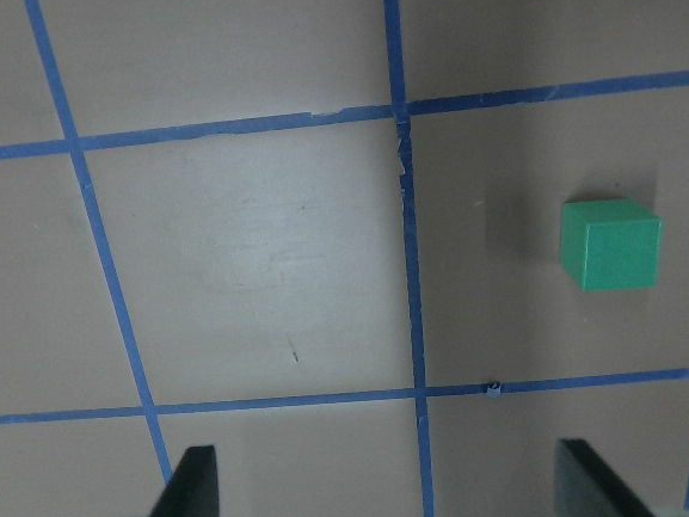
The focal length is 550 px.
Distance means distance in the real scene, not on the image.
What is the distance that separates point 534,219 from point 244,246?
22.1cm

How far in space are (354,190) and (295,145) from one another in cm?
5.4

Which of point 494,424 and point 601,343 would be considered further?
point 494,424

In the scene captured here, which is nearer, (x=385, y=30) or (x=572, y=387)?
(x=385, y=30)

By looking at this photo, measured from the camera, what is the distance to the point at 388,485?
0.52 meters

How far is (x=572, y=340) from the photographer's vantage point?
0.45 metres

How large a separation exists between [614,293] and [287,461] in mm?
317

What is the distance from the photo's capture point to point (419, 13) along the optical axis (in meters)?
0.36

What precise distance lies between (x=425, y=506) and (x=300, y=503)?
0.12 meters

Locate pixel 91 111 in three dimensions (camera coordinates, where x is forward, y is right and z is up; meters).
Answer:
(0.393, -0.181, 0.105)

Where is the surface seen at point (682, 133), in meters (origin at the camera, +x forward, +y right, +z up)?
(0.387, 0.235, 0.087)

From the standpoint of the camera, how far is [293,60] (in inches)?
14.81

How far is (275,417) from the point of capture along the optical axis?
49.1 cm

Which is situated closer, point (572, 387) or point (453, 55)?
point (453, 55)

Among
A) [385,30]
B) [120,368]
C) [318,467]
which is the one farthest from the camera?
[318,467]

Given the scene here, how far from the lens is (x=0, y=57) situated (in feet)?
1.25

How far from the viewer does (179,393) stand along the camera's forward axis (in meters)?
0.48

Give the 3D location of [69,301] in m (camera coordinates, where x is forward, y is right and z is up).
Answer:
(0.453, -0.226, -0.035)

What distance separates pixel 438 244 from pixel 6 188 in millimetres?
332

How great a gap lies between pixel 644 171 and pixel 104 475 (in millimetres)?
532

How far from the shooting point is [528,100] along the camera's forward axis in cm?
38.2

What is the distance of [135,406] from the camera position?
491mm

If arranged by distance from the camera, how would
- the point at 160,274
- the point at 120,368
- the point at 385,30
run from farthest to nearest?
1. the point at 120,368
2. the point at 160,274
3. the point at 385,30
